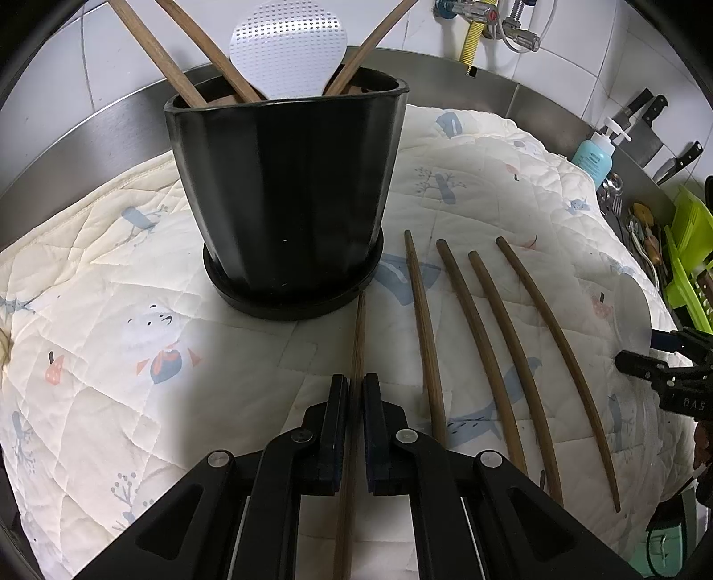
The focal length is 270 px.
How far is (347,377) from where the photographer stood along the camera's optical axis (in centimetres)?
13.1

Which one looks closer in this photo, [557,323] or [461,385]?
[461,385]

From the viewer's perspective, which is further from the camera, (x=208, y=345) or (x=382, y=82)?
(x=208, y=345)

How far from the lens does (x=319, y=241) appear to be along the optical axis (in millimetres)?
108

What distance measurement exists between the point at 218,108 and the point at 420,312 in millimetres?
137

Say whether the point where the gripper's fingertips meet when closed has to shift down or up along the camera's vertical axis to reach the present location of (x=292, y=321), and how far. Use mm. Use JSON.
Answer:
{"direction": "up", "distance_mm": 29}

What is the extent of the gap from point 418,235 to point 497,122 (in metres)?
0.343

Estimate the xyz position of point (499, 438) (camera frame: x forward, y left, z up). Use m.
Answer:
(0.119, -0.074, -0.068)

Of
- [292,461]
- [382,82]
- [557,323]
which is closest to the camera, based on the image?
[292,461]

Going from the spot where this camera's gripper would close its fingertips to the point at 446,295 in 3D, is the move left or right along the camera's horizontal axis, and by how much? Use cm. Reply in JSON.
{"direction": "right", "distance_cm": 5.5}

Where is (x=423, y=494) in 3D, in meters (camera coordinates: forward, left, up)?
(0.056, -0.016, -0.046)

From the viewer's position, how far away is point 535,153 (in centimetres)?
31.3

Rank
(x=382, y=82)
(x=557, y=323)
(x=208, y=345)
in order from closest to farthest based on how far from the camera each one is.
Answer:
1. (x=382, y=82)
2. (x=208, y=345)
3. (x=557, y=323)

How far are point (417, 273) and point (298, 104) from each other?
126 mm

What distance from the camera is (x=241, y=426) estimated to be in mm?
112

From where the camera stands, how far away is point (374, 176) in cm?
9.9

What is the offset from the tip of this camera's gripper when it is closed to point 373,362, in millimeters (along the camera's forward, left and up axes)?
(6, -8, 9)

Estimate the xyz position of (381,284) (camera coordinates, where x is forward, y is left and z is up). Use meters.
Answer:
(0.162, -0.014, 0.015)

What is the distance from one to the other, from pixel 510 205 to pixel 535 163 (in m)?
0.169

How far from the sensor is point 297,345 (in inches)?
5.41

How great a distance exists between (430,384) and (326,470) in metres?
0.078

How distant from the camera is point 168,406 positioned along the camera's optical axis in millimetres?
110

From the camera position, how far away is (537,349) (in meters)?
0.149

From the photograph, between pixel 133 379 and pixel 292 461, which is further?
pixel 133 379

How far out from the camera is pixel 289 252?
10.9 cm

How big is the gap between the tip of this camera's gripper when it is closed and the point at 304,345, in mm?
32

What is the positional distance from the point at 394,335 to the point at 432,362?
0.083ft
